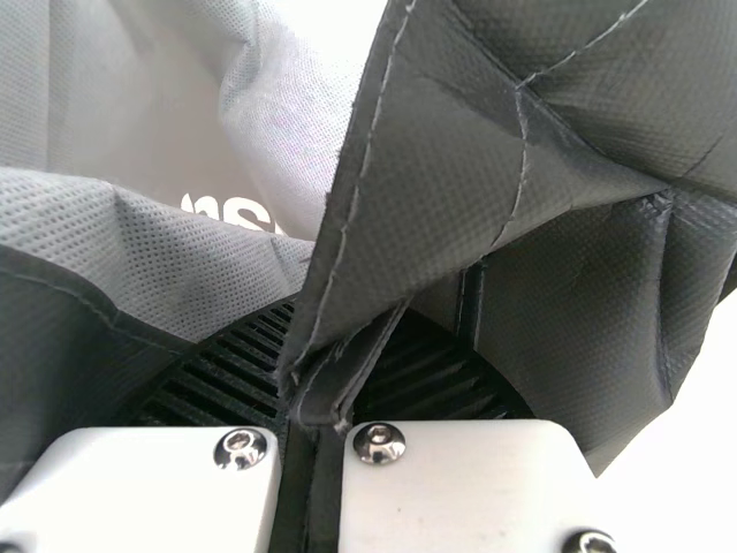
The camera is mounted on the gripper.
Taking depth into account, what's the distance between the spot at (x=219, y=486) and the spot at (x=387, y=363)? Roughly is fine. roughly 4 cm
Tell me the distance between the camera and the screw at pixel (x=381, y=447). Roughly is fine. About 7 cm.
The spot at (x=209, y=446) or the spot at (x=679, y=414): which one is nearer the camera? The spot at (x=209, y=446), it seems.
